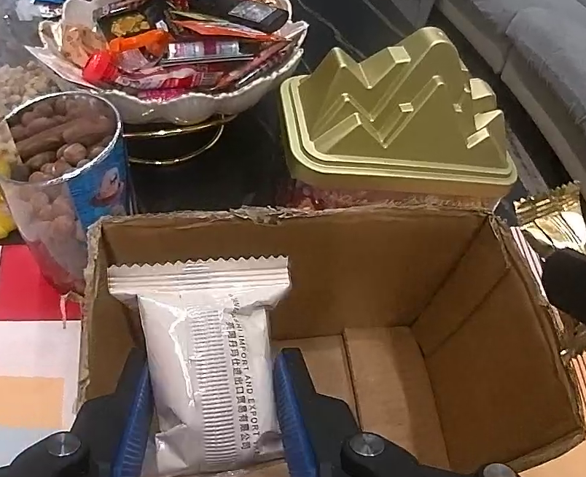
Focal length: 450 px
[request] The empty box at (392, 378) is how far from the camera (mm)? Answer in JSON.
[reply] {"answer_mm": 330}
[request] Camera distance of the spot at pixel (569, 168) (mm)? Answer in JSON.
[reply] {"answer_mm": 990}
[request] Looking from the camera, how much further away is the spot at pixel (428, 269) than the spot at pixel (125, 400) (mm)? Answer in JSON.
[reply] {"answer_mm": 204}
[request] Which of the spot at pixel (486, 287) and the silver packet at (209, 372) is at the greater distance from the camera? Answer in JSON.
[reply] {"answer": "spot at pixel (486, 287)"}
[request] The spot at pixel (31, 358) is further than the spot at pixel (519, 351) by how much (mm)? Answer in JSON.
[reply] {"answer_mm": 64}
